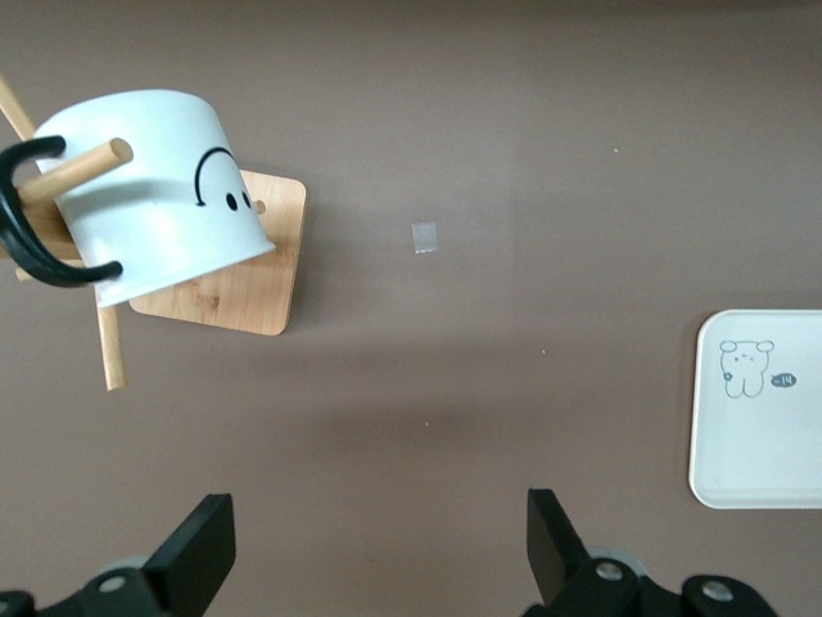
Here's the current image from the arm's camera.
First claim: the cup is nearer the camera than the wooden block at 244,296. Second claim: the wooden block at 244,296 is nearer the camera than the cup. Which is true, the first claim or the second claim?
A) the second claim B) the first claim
B)
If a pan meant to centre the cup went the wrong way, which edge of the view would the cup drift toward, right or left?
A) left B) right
A)
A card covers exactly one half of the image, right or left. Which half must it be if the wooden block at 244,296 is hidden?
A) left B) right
A)
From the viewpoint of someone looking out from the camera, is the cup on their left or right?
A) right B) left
B)
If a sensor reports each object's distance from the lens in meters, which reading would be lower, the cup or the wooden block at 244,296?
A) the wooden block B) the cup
B)
